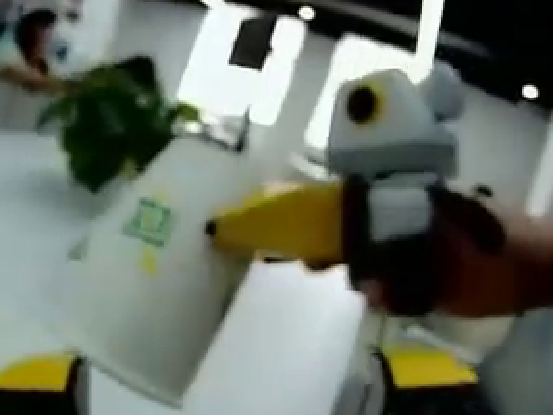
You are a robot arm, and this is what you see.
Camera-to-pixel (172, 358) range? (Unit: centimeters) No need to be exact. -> 12 centimetres
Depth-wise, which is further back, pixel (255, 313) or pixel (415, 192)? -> pixel (255, 313)
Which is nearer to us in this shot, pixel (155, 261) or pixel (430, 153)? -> pixel (155, 261)
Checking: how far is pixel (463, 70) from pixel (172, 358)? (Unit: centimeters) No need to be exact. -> 588 centimetres
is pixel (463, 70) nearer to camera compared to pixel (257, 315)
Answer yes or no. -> no
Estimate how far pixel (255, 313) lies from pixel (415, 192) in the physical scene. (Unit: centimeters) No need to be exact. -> 54 centimetres
